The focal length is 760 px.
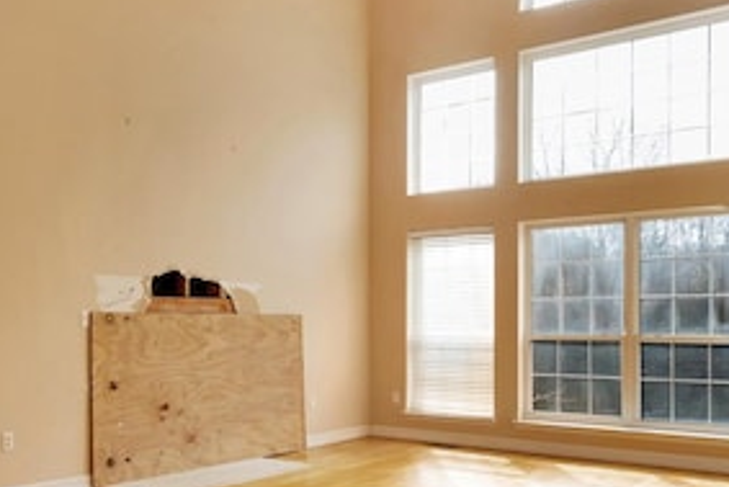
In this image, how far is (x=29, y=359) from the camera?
14.4 feet

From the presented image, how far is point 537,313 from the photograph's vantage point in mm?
7031

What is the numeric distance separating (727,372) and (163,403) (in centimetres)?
419

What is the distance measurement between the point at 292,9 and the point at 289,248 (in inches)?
83.2

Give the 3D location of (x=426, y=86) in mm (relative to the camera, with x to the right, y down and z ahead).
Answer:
(528, -1503, 7800)

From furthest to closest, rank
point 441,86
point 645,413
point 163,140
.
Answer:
1. point 441,86
2. point 645,413
3. point 163,140

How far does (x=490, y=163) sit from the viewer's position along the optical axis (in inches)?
289

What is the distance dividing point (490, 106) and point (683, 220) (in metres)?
1.88

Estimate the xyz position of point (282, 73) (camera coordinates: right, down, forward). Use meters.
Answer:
(-0.75, -1.47, 6.74)

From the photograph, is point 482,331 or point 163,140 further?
point 482,331

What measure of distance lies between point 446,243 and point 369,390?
63.0 inches

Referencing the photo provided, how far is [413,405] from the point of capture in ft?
24.4

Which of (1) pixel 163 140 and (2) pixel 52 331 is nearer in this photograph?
(2) pixel 52 331

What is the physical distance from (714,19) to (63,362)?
5514 millimetres

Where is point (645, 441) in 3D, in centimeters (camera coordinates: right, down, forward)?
(210, 156, 643)

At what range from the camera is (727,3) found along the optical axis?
21.4 ft

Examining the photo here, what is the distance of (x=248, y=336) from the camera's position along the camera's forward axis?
6.13m

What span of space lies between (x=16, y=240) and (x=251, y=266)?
2233 mm

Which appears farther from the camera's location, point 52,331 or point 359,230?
point 359,230

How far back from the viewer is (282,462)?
5918mm

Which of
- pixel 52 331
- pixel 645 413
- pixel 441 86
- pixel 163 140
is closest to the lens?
pixel 52 331

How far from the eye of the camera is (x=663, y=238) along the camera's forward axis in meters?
6.64
